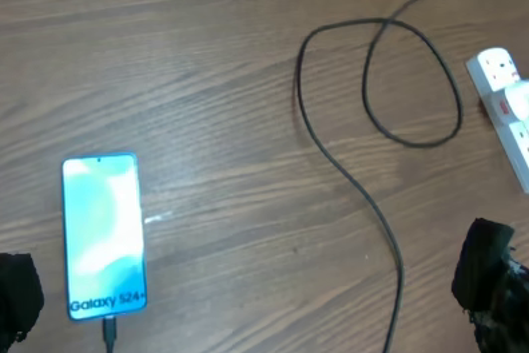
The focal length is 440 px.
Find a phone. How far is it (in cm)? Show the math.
Position in the image: (103, 221)
Opposite edges: (98, 155), (108, 316)
Size in the image = √((108 - 98)² + (316 - 155)²) = 161 px
True size ≈ 15.9 cm
Depth = focal length × true size / size in the image = 440 × 15.9 / 161 = 43.5 cm
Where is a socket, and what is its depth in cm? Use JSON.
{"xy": [524, 138], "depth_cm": 59.5}
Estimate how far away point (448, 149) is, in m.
0.59
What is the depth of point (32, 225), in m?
0.43
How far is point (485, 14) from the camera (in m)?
0.66
